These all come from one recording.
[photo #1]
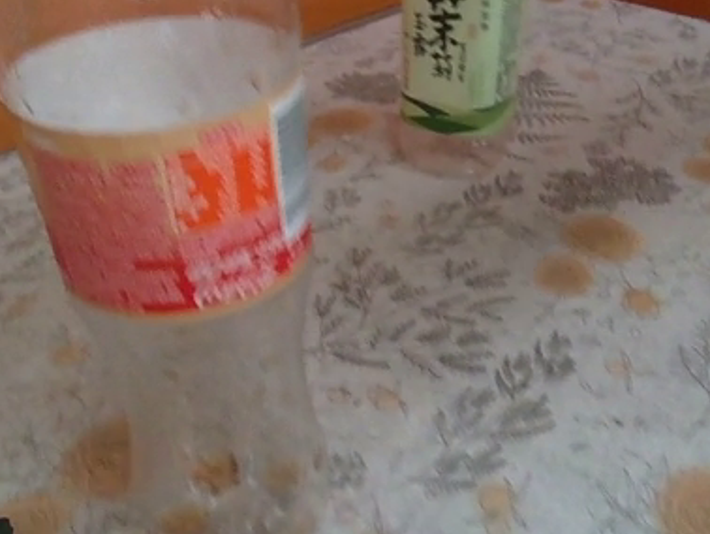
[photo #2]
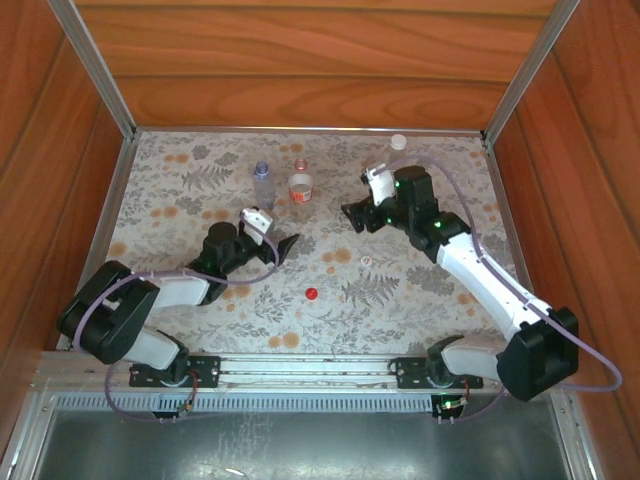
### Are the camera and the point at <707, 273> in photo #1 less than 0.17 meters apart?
nope

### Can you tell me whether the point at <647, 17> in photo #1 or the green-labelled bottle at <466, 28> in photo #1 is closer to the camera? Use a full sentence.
Out of the point at <647, 17> in photo #1 and the green-labelled bottle at <466, 28> in photo #1, closest to the camera is the green-labelled bottle at <466, 28> in photo #1.

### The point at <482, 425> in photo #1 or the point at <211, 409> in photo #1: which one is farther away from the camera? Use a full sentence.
Comparing the point at <482, 425> in photo #1 with the point at <211, 409> in photo #1, the object at greater depth is the point at <482, 425> in photo #1.

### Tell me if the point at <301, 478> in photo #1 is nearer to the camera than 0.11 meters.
nope

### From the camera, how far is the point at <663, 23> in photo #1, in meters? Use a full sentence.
The distance from the camera to the point at <663, 23> in photo #1 comes out to 0.637 meters.

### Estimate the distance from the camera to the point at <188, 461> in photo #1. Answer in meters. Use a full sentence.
Measured from the camera, the point at <188, 461> in photo #1 is 0.207 meters away.

